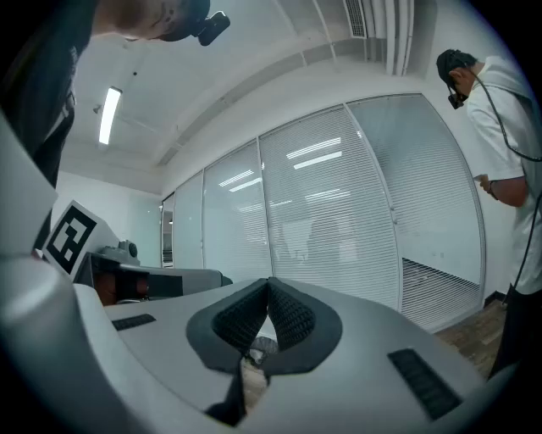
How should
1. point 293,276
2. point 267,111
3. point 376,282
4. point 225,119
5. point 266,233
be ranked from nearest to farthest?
point 376,282 < point 293,276 < point 266,233 < point 267,111 < point 225,119

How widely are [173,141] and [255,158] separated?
2.567m

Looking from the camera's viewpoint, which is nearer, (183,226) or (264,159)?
(264,159)

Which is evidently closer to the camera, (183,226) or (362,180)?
(362,180)

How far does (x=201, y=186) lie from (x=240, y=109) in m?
1.552

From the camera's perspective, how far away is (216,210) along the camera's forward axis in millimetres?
1801

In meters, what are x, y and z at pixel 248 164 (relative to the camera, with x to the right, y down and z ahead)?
(-0.283, -0.675, 1.621)

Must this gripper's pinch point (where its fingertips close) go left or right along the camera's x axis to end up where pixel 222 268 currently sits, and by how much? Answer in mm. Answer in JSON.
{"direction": "left", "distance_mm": 639}

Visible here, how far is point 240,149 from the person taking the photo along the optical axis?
1741mm

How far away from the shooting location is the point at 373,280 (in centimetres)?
83.1

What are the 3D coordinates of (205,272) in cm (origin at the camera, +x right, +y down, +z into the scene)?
(-6.5, 5.8, 11.5)

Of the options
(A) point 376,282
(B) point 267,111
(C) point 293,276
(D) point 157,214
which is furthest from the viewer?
(D) point 157,214

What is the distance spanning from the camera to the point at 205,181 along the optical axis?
2047mm

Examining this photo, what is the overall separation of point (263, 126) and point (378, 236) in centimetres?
185.4

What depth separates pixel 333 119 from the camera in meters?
1.150

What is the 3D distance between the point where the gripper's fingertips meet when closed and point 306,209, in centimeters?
115.3

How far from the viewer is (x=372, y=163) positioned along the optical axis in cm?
94.0

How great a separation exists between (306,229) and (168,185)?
3.697 meters

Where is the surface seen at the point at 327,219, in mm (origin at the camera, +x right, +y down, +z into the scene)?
(516, 37, 1097)

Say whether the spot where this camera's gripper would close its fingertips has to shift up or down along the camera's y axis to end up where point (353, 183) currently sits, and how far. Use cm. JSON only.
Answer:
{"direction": "up", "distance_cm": 33.5}

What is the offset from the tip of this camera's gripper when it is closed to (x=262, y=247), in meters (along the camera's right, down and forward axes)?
(-0.078, 0.305, 1.258)

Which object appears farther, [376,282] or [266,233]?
[266,233]

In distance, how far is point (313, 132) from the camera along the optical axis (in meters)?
1.246

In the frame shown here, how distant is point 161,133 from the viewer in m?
2.122

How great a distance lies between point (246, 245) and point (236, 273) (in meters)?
0.393

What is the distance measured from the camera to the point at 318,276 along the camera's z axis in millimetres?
1068

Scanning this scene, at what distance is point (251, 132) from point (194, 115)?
1.540 meters
